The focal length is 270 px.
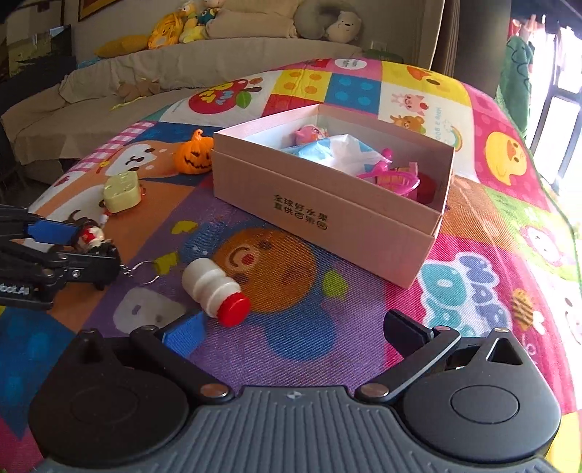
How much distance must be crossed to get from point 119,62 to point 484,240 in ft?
6.46

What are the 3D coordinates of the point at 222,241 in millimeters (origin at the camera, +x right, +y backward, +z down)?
(-58, -215, -4)

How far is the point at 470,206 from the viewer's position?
0.30 metres

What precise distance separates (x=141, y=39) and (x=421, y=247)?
1.93 meters

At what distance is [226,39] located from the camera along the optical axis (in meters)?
0.99

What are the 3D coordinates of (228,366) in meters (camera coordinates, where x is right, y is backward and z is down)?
(-0.036, -0.138, 0.067)

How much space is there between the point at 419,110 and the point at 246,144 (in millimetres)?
391

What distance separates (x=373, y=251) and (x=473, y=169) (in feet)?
1.24

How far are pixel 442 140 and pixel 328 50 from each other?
84.6 centimetres

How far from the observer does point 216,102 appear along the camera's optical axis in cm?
43.8

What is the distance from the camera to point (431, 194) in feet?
0.94

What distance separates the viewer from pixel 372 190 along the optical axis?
16.5 cm

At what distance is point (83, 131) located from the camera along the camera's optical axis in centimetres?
78.2

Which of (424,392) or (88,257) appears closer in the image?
(424,392)

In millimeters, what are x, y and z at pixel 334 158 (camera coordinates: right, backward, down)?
(39, -250, -85)

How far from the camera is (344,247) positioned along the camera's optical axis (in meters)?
0.20

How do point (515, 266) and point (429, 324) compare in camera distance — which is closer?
point (429, 324)

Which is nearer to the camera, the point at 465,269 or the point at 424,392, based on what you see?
the point at 424,392

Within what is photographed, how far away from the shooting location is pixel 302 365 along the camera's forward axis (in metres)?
0.14

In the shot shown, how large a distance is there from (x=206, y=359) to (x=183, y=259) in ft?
0.28

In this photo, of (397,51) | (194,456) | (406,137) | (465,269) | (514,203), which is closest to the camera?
(194,456)

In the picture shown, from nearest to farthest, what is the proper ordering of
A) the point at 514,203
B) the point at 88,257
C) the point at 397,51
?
1. the point at 88,257
2. the point at 514,203
3. the point at 397,51

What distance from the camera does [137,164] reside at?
0.32 meters
